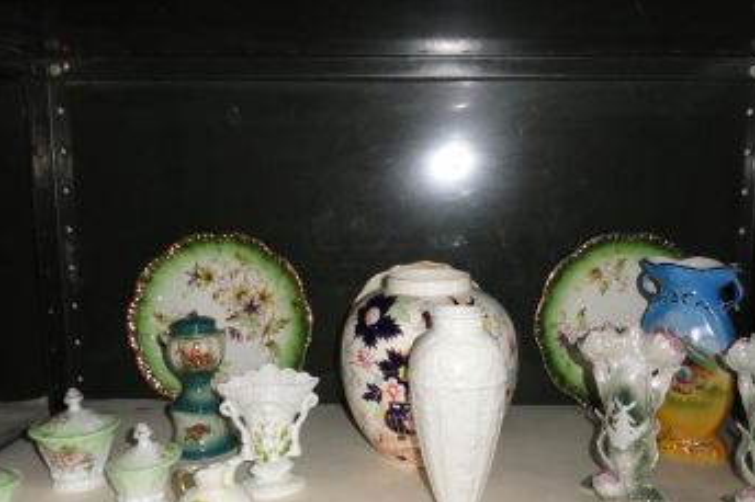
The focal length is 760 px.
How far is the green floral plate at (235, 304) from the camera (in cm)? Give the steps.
Edges: (125, 316), (312, 316)
Actual size ≈ 29.4 cm
Size in the image = 312 - 125 = 187 px
Distance = focal length · actual size / size in the image = 760 · 29.4 / 187 = 119.5 cm
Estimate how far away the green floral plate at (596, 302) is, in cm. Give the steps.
Edges: (652, 234), (560, 391)
Actual size ≈ 28.7 cm
Size in the image = √((652 - 560)² + (391 - 234)²) = 182 px
Distance = focal length · actual size / size in the image = 760 · 28.7 / 182 = 119.8 cm
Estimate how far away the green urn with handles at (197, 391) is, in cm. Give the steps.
Edges: (190, 313), (206, 461)
Actual size ≈ 19.9 cm
Size in the image = √((206 - 190)² + (461 - 313)²) = 149 px
Distance = focal length · actual size / size in the image = 760 · 19.9 / 149 = 101.5 cm
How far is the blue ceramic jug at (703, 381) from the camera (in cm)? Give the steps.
Edges: (691, 257), (691, 461)
Actual size ≈ 26.1 cm
Size in the image = 461 - 257 = 204 px
Distance = focal length · actual size / size in the image = 760 · 26.1 / 204 = 97.2 cm
